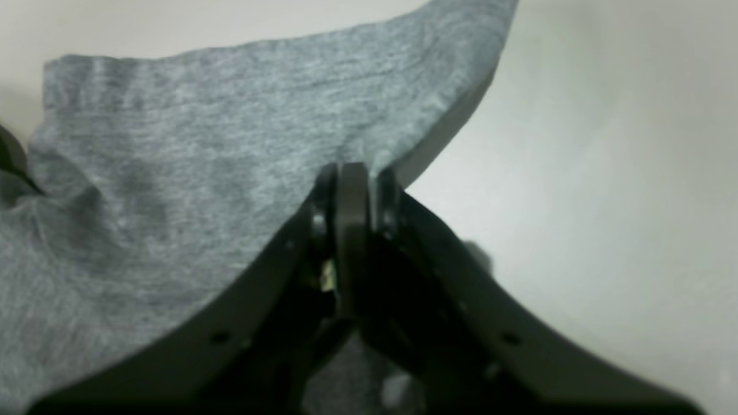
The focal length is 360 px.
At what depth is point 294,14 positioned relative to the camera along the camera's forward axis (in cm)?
12.3

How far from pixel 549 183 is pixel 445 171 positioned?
3.1cm

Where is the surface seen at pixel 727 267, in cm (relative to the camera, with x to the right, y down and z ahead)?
(10.2, 1.7, 9.6)

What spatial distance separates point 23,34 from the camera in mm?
138

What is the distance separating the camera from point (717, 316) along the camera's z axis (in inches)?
3.77

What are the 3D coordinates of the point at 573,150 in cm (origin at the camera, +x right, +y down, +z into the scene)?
(6.1, -1.7, 10.4)

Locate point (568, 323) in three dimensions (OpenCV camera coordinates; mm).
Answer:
(59, 34, 103)

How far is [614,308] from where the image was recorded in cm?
10.1

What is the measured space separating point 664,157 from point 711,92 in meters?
0.02

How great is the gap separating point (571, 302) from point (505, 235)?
1.07 inches

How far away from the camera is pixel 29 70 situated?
0.451ft

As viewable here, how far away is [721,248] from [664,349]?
0.03 m

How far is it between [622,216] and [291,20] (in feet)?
0.40

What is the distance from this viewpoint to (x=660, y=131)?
101mm

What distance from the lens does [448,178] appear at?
0.11 meters

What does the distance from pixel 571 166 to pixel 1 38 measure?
0.21m

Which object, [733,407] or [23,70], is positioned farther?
[23,70]

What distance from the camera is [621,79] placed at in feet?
0.34

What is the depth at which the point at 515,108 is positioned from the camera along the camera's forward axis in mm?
108
